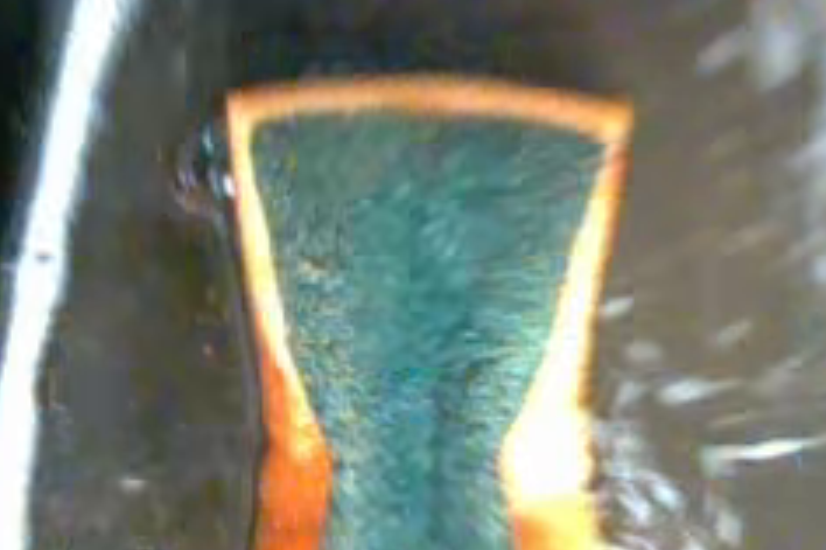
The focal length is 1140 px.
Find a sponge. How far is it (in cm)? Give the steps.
Position in the image: (425, 183)
Opposite edges: (265, 416), (584, 410)
Apparent size = √((584 − 265)² + (416 − 410)²) = 319 px
Real size ≈ 4.2 cm
Depth = focal length × real size / apparent size = 1140 × 4.2 / 319 = 15.0 cm
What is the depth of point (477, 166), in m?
0.15
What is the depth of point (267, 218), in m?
0.14
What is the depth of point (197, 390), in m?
0.17
